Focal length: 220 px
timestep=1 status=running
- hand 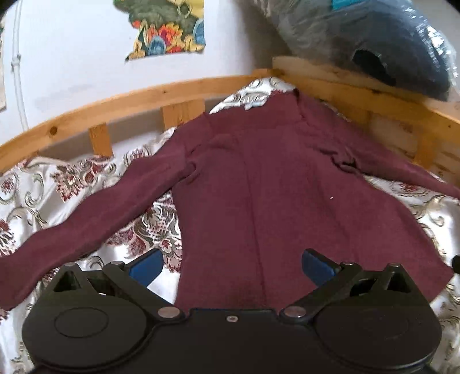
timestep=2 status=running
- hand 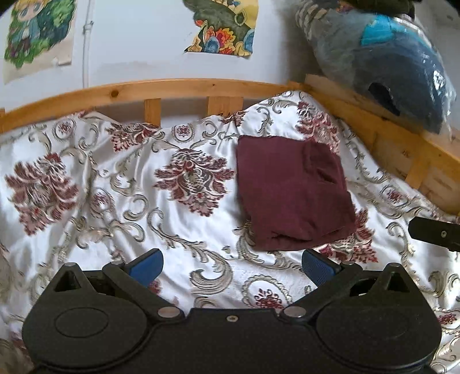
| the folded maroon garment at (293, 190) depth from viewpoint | 35.4 cm. |
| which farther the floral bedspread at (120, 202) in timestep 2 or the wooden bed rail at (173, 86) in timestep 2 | The wooden bed rail. |
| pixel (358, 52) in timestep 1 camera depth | 31.2 cm. |
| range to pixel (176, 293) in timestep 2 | 24.3 cm. |
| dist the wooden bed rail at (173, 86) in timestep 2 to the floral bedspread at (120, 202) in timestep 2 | 36.4 cm. |
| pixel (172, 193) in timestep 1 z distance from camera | 33.7 cm. |
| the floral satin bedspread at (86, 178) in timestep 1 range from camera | 37.9 cm. |
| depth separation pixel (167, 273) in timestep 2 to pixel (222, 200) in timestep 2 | 13.8 cm. |
